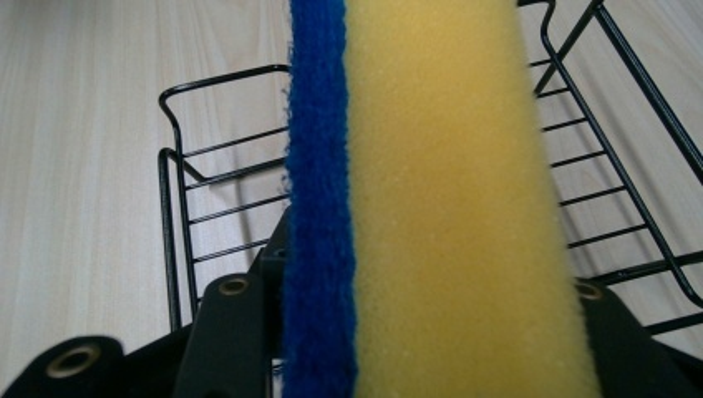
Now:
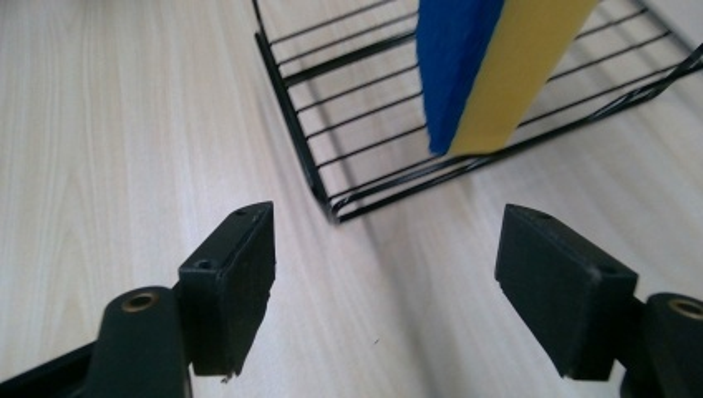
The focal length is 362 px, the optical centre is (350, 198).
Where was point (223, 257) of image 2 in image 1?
on the gripper
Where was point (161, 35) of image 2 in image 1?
[89, 93]
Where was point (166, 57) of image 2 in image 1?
[89, 124]
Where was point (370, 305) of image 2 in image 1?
out of view
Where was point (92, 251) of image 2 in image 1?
out of view
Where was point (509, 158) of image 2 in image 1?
hidden
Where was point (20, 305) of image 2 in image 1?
out of view
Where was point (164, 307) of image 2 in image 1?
on the gripper
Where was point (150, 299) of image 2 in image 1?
on the gripper
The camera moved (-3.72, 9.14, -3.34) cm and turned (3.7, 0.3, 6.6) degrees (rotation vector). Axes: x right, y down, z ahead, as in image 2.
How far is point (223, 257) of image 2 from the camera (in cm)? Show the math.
Match in image 1: it moves with the camera, so can't triangulate
Depth by eye ~ 7.0 cm
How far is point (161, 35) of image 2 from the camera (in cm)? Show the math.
Match in image 1: (89, 93)
Lens distortion: small
Corrected for the turn = (89, 93) rotated by (-3.7, -0.3, -6.6) degrees = (81, 148)
Parallax in y = 148 - 35 = 113 px
Pixels from centre = 148 - 198 = -50 px
Depth = (focal length * move down - pixels from centre * move ahead) / parallax = (362 * 9.14 - (-50) * (-3.34)) / 113 = (3308.68 - 167) / 113 = 3141.68 / 113 = 27.8 cm
